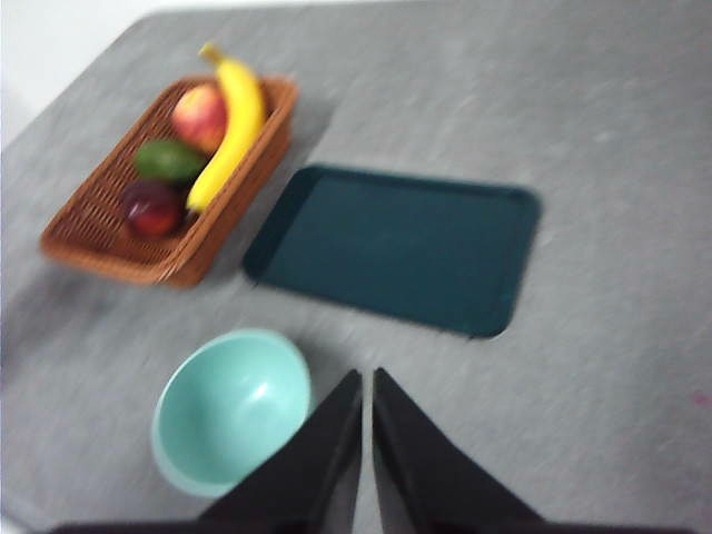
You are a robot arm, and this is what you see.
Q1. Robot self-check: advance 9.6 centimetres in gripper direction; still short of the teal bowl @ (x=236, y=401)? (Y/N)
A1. Y

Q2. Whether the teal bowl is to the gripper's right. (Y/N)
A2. N

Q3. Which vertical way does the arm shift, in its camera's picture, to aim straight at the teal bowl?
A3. down

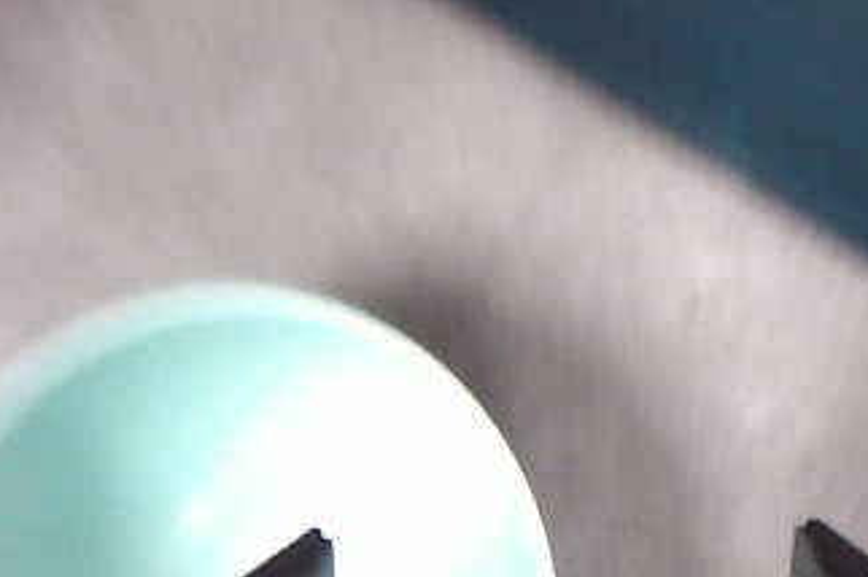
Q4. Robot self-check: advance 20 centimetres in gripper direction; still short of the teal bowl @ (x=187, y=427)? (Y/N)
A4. N

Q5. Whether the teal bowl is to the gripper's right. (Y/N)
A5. N

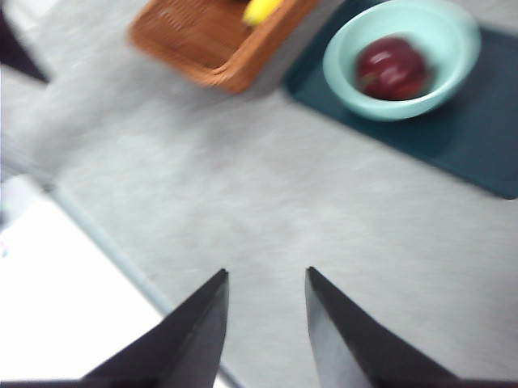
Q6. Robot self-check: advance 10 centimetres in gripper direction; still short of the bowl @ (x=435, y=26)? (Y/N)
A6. Y

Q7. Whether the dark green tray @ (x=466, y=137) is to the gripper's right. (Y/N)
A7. Y

